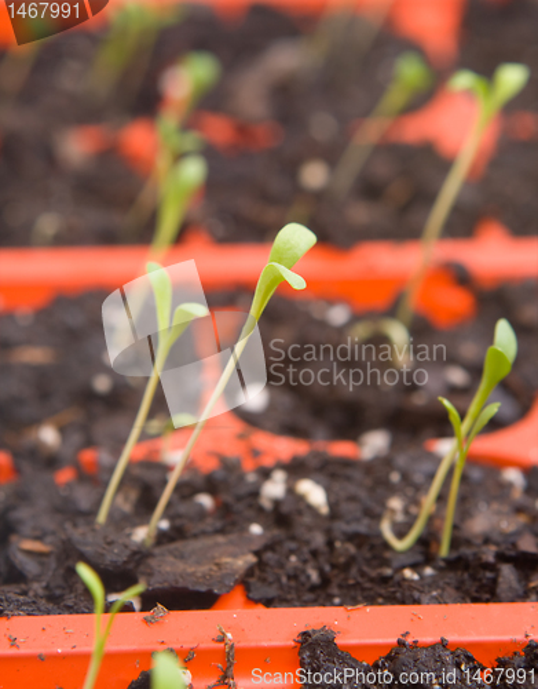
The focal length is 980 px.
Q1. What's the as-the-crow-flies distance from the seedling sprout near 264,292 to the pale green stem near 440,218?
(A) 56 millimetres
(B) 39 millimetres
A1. (A) 56 millimetres

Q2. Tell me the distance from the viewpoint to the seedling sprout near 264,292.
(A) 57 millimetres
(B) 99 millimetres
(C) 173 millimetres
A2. (B) 99 millimetres

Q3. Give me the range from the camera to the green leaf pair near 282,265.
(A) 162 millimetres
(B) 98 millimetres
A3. (B) 98 millimetres

